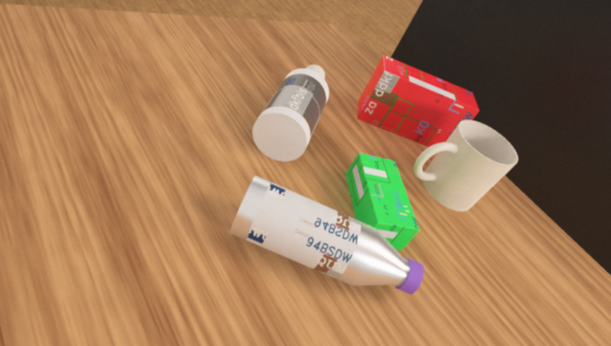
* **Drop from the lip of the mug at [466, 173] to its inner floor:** 8.4cm
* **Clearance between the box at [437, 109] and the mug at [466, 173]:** 4.3cm
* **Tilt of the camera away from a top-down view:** 50 degrees
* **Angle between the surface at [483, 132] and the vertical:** 2 degrees
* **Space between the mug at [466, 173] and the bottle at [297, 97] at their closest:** 12.7cm
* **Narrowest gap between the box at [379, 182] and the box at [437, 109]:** 12.0cm
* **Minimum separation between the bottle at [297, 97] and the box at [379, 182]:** 5.7cm
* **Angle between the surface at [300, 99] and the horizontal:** 4 degrees
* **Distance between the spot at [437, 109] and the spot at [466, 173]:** 12.2cm
